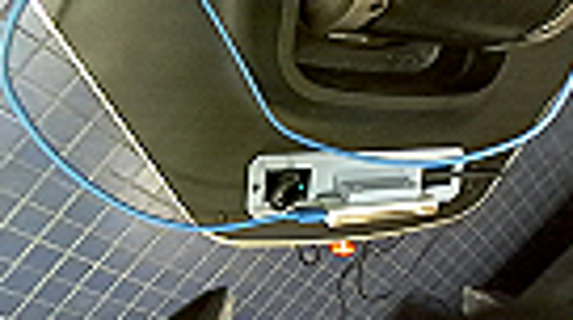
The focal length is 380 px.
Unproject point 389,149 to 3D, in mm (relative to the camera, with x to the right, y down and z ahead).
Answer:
(88, -9, 322)

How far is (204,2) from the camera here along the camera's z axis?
0.226m

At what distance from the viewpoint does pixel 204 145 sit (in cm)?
26.1

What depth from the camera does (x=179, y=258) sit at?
67.3cm

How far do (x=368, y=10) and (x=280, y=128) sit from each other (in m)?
0.093

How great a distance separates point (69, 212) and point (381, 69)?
1.630 feet

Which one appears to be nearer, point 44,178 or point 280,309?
point 44,178

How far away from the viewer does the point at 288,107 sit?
0.872 ft

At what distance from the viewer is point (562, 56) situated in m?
0.364

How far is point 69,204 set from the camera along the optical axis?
558 mm

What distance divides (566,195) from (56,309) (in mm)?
1278

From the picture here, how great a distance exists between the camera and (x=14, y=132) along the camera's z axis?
492mm

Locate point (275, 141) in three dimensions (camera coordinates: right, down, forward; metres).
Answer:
(-0.008, -0.014, 0.280)

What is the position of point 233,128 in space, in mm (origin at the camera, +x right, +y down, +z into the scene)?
(-37, -22, 265)

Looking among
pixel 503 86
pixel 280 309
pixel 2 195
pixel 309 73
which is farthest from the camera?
pixel 280 309

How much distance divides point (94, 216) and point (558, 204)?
3.904 ft

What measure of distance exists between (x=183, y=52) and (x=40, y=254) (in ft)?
1.656

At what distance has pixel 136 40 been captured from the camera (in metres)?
0.224

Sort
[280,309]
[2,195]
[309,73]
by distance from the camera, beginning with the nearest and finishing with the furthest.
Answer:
[309,73], [2,195], [280,309]

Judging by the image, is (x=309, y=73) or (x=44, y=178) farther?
(x=44, y=178)

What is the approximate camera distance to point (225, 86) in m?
0.252

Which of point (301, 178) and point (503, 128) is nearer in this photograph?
point (301, 178)

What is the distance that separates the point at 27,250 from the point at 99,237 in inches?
3.89
